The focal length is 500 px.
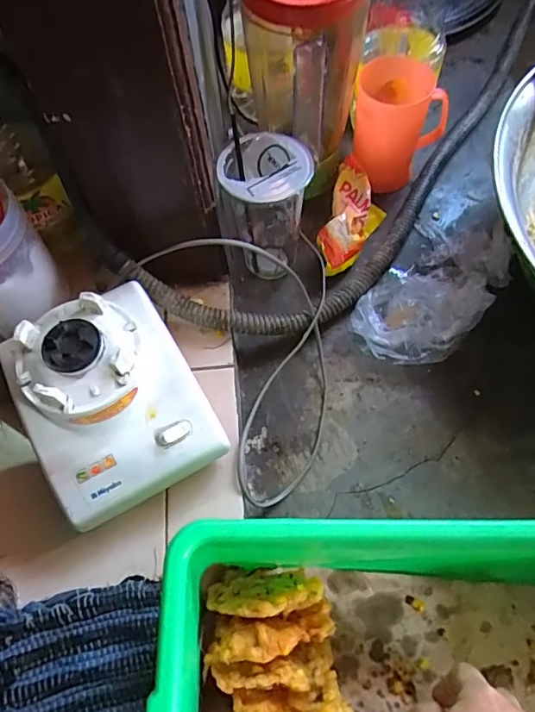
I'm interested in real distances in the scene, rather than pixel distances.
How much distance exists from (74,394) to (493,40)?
31.40 inches

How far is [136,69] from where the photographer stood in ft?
1.832

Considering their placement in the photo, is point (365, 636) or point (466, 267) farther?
point (466, 267)

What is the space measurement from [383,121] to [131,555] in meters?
0.516

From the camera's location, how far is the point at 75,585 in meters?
0.436

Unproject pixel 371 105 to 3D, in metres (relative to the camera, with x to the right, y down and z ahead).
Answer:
(0.114, -0.275, 0.547)

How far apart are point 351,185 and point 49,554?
1.665 feet

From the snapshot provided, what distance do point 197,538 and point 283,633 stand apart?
0.103 metres

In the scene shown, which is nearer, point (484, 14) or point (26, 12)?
point (26, 12)

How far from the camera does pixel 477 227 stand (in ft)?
1.834

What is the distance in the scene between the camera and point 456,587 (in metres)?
0.433

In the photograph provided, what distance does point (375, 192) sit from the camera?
2.087ft

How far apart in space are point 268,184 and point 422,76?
0.279 metres

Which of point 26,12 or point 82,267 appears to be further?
point 82,267

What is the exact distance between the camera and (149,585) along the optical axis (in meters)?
0.426

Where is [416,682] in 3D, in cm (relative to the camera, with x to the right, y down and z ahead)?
(12.1, 26.5, 40.5)

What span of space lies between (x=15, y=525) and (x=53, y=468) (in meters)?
0.096

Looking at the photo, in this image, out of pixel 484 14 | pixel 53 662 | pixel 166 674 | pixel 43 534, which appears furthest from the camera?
pixel 484 14

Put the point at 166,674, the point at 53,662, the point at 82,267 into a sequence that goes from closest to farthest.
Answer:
the point at 166,674, the point at 53,662, the point at 82,267

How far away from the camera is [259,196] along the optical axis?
0.464 metres

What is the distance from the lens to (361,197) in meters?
0.597

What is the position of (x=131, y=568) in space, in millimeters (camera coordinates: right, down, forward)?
(-120, 188, 441)

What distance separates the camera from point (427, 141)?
623mm
